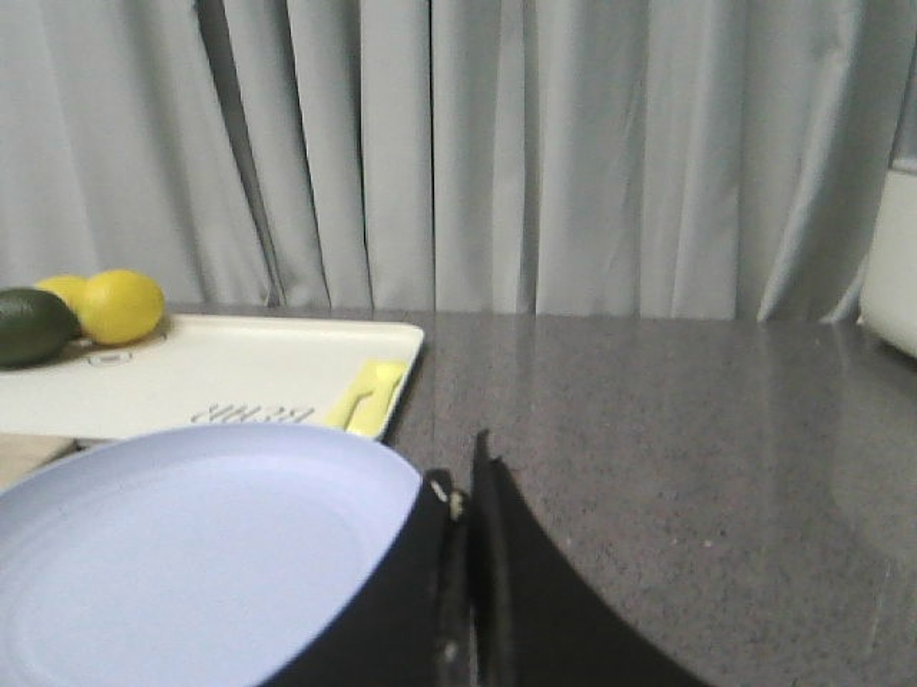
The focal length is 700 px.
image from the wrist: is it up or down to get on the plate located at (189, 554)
In the camera picture, the vertical way to aim at the plate located at (189, 554) is down.
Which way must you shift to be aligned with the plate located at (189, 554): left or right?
The plate located at (189, 554) lies to the gripper's left.
